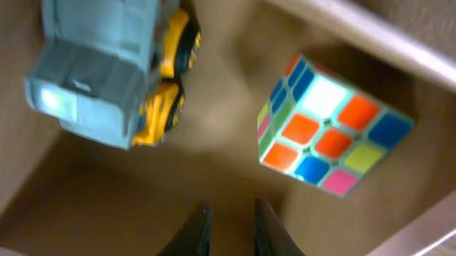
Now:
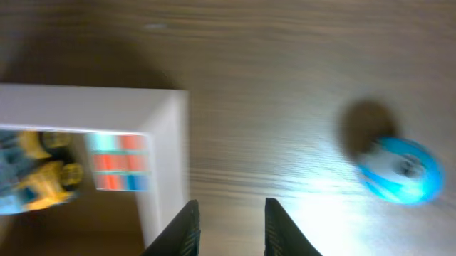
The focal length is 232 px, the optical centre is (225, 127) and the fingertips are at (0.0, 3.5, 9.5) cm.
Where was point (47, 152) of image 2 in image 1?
[175, 69]
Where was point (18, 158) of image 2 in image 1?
[156, 66]
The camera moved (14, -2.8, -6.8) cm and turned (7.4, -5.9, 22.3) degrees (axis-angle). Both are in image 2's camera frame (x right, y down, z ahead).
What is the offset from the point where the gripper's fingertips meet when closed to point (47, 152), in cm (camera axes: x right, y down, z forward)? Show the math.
In image 1: (175, 69)
Lens distortion: small
With the camera's turn undone = (175, 69) rotated by (-7.4, 5.9, -22.3) degrees = (188, 118)
Shift in x = 188 - 47 = 141 px
Pixels from centre = 188 - 225 = -37 px
Depth = (focal length * move right - pixels from centre * move ahead) / shift = (232 * 14 - (-37) * (-6.8)) / 141 = (3248 - 251.6) / 141 = 2996.4 / 141 = 21.3 cm
Right of the camera ≈ -16.6 cm
Down from the camera ≈ 2.4 cm
From the fingertips = (right, down, depth) - fingertips = (-16.6, 2.4, 21.3) - (0.0, 3.5, 9.5) = (-16.6, -1.1, 11.8) cm
Would closing now pinch that exact spot? no
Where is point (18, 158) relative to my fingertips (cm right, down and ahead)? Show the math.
In image 1: (156, 66)
Lens distortion: small
With the camera's turn undone = (156, 66) rotated by (-7.4, 5.9, -22.3) degrees = (170, 122)
Shift in x = 170 - 18 = 152 px
Pixels from centre = 170 - 225 = -55 px
Depth = (focal length * move right - pixels from centre * move ahead) / shift = (232 * 14 - (-55) * (-6.8)) / 152 = (3248 - 374) / 152 = 2874 / 152 = 18.9 cm
Right of the camera ≈ -17.2 cm
Down from the camera ≈ 2.6 cm
From the fingertips = (right, down, depth) - fingertips = (-17.2, 2.6, 18.9) - (0.0, 3.5, 9.5) = (-17.2, -0.9, 9.4) cm
Would closing now pinch that exact spot? no
